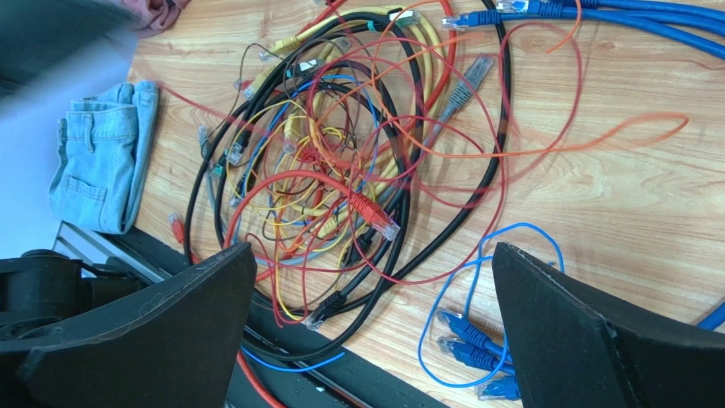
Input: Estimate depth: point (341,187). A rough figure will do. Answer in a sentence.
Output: It's about 0.32 meters away.
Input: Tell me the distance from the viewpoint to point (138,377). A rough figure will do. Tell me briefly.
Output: Maybe 0.08 meters.
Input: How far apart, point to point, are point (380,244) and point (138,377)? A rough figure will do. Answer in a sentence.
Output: My estimate is 0.26 meters.
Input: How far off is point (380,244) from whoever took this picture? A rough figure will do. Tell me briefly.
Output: 0.33 meters, roughly.
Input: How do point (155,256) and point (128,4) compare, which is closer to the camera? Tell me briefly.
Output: Going with point (155,256).
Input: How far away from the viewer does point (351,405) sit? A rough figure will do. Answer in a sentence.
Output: The depth is 0.33 meters.
